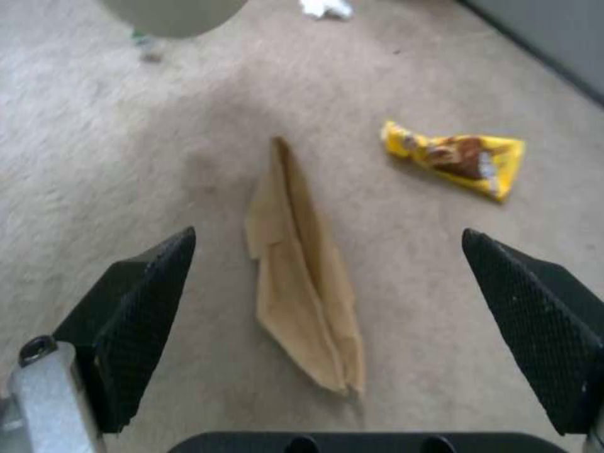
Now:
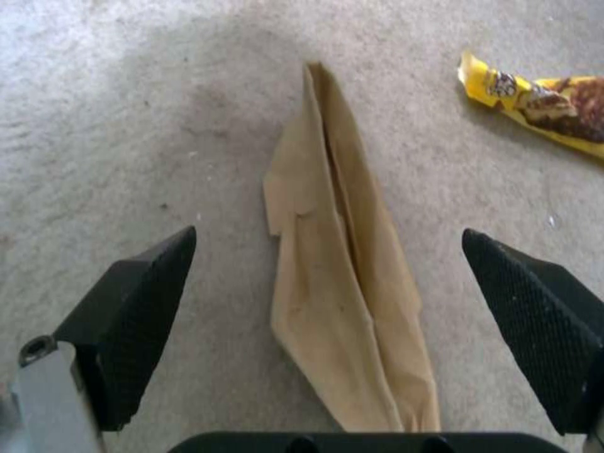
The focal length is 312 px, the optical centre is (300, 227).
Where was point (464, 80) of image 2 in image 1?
[385, 139]
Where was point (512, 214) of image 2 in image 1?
[418, 233]
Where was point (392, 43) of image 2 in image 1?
[333, 110]
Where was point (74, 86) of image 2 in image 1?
[92, 159]
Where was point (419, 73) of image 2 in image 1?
[354, 134]
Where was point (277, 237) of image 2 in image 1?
[257, 260]
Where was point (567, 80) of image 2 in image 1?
[451, 139]
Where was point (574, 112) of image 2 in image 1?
[458, 159]
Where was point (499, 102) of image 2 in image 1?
[410, 154]
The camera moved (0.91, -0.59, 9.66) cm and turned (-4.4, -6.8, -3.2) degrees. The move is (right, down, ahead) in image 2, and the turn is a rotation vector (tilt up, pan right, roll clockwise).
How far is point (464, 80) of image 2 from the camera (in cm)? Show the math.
Match in image 1: (385, 139)
Lens distortion: small, but non-square pixels can throw off triangulation
Estimated depth ≈ 31.5 cm
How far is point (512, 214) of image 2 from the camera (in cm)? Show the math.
Match in image 1: (418, 233)
Lens distortion: small
Without the rotation = (418, 233) rotated by (4.4, 6.8, 3.2) degrees = (463, 217)
Disparity in x = 463 − 512 = -49 px
Pixels from centre = 463 − 300 = 163 px
Depth = (focal length × move right − pixels from centre × move ahead) / disparity = (312 × 0.91 − 163 × 9.66) / (-49) = (283.92 − 1574.58) / (-49) = -1290.66 / (-49) = 26.3 cm
